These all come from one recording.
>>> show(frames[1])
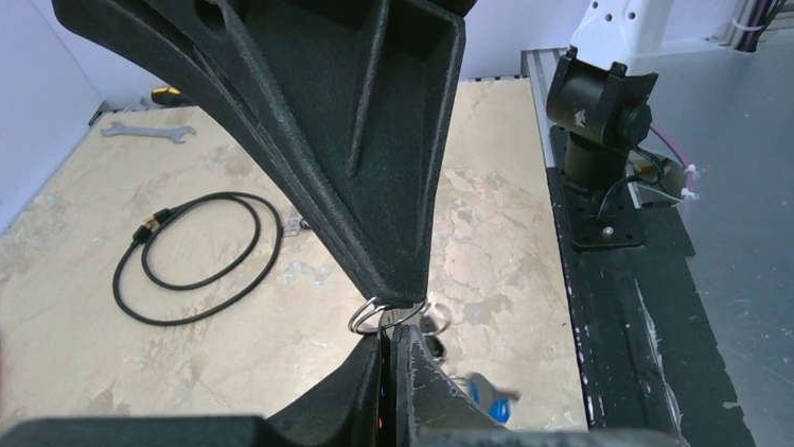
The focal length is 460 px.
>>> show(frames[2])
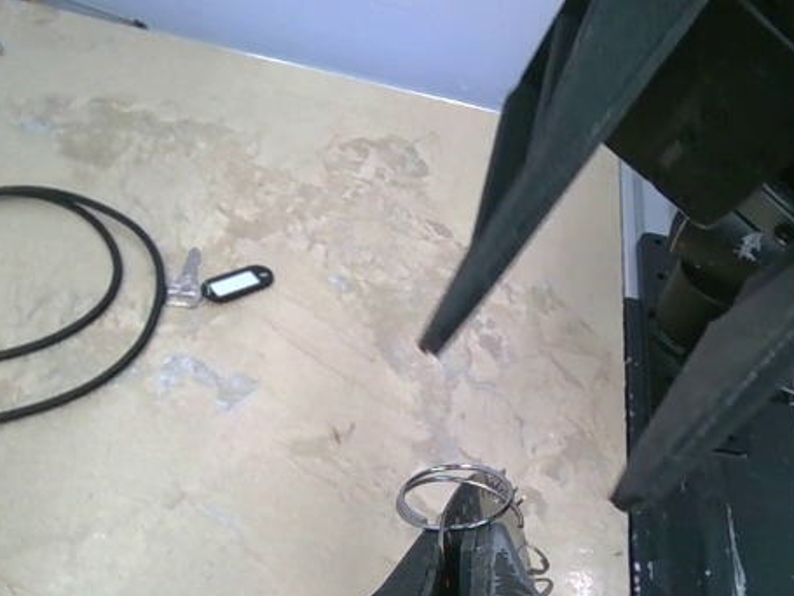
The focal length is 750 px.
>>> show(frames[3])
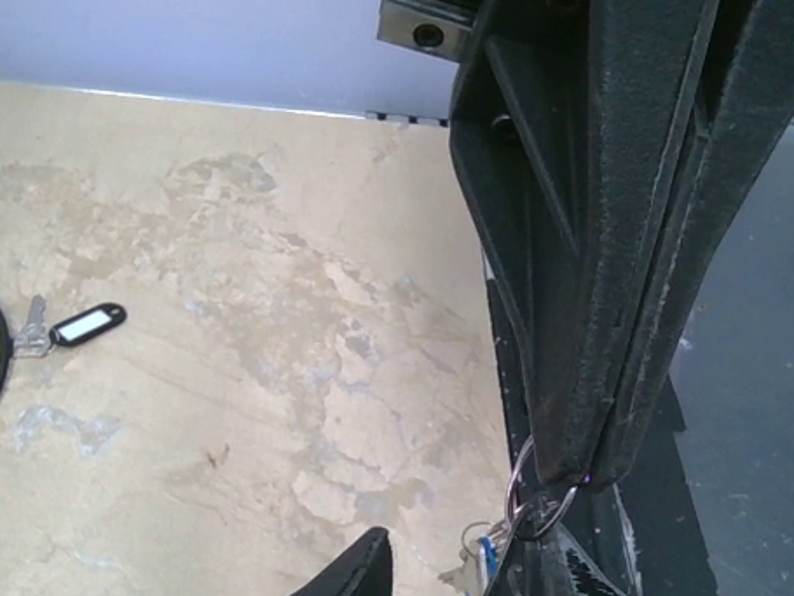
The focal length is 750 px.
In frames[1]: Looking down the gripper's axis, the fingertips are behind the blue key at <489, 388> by 8.9 cm.
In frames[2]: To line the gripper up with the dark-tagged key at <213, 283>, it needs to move 18.1 cm left.
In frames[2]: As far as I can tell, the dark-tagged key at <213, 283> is 48.4 cm from the camera.
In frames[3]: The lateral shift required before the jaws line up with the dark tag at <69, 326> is 26.9 cm left.
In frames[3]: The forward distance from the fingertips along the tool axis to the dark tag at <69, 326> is 27.6 cm.
